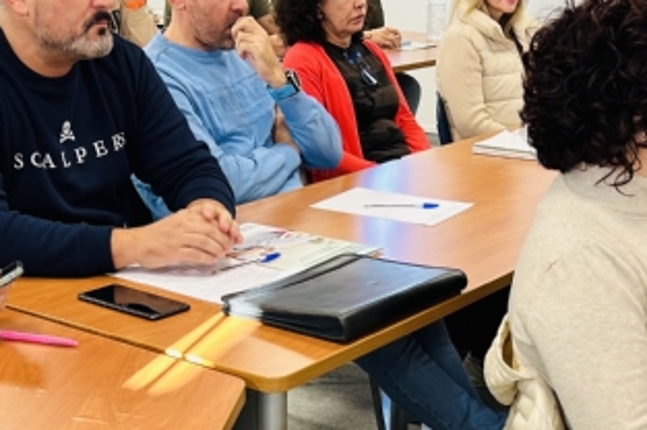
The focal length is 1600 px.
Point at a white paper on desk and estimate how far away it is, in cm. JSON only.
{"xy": [247, 263], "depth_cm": 236.7}
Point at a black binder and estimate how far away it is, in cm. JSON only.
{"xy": [346, 296], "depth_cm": 214.6}
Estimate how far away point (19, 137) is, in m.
2.346
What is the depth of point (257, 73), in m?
3.057
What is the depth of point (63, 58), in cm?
236.7
